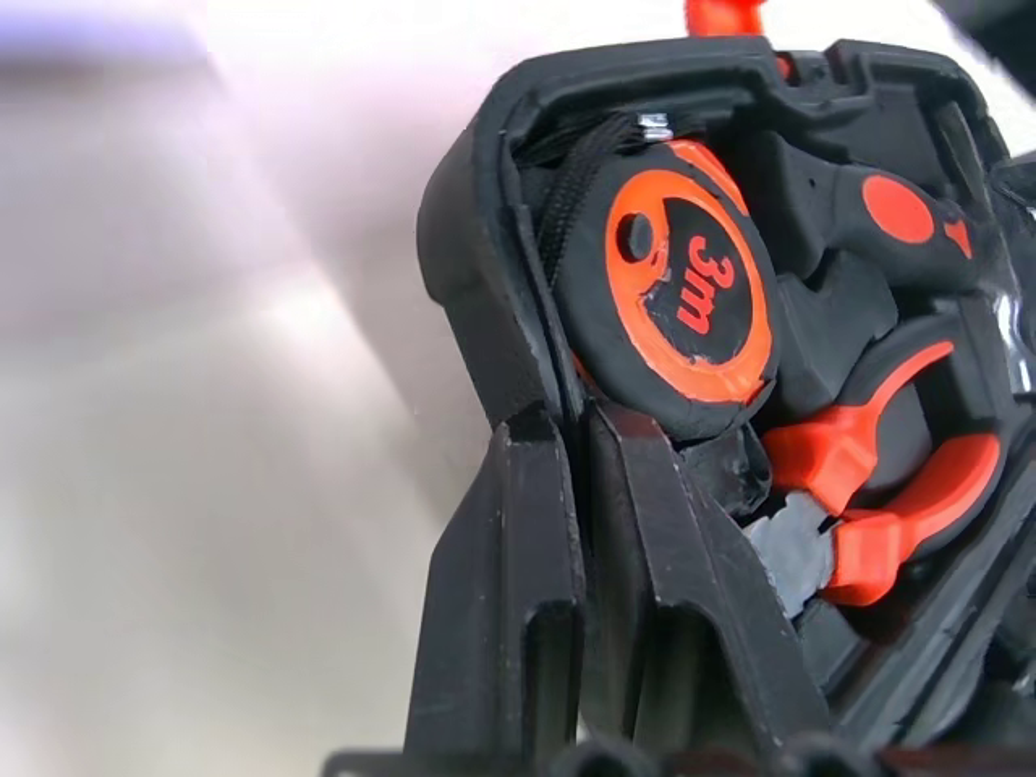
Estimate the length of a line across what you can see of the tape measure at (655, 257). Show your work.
True span: about 5.3 cm
Edges: (621, 155), (715, 436)
Span in pixels = sqrt((715 - 621)^2 + (436 - 155)^2) = 296 px
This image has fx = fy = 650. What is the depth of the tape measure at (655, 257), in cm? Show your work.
Depth = focal length * true span / span in pixels = 650 * 5.3 / 296 = 11.6 cm
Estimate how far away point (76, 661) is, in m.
0.10
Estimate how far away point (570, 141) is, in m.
0.12
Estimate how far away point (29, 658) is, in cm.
9.4
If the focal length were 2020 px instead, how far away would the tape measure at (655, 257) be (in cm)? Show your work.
Depth = focal length * true span / span in pixels = 2020 * 5.3 / 296 = 36.2 cm
